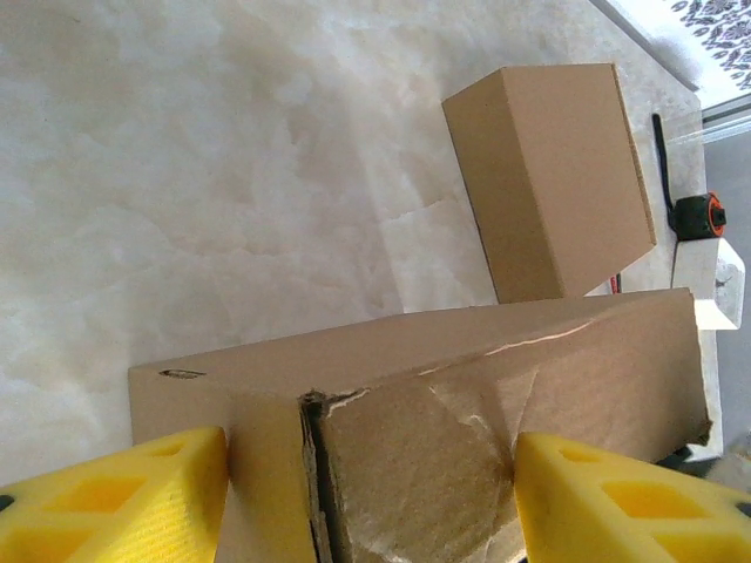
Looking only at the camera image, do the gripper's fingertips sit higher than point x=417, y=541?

Yes

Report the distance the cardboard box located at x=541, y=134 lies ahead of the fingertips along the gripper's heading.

Approx. 23.5 centimeters

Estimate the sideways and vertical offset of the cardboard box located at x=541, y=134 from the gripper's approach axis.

Right by 10.7 centimeters / up by 3.0 centimeters

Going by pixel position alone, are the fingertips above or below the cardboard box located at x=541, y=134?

Below

